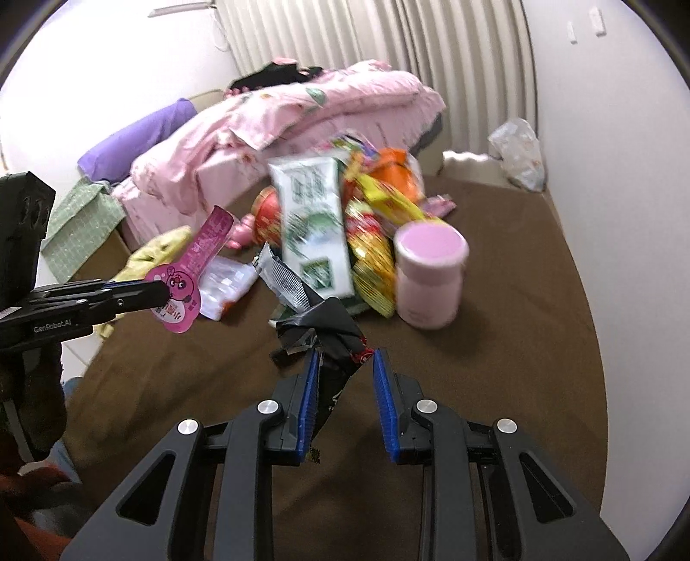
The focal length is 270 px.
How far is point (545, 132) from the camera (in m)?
1.103
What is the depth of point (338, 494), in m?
0.124
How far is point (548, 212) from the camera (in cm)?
29.0
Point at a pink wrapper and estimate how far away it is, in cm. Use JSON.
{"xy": [194, 268], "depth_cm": 17.0}
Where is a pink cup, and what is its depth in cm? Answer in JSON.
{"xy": [431, 276], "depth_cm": 16.6}
